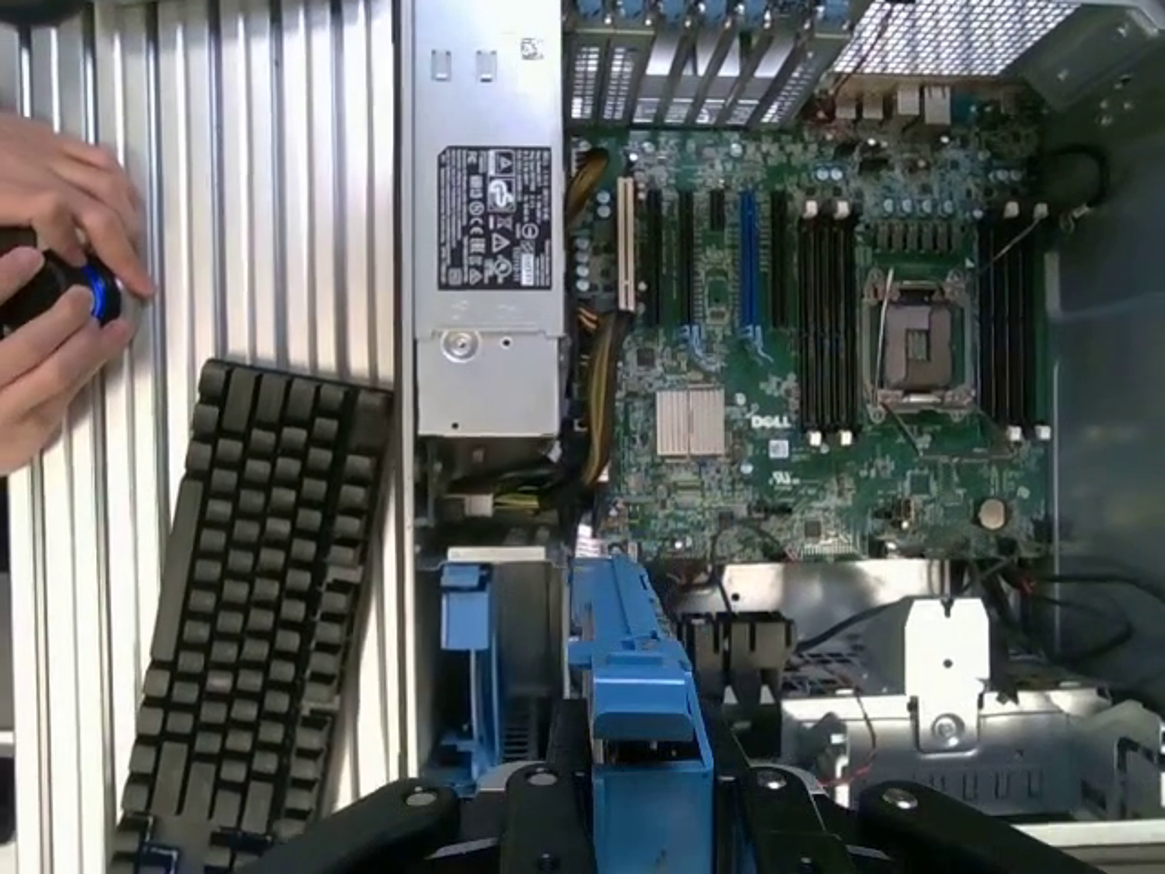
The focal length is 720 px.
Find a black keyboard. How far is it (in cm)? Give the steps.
Position in the image: (264, 578)
Edges: (158, 615), (351, 649)
Size in the image = sqrt((351 - 158)^2 + (649 - 615)^2) = 196 px
Actual size ≈ 12.2 cm
Distance = focal length * actual size / size in the image = 720 * 12.2 / 196 = 44.8 cm
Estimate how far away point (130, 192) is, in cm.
46.7
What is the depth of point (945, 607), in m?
0.40
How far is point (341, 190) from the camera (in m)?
0.48
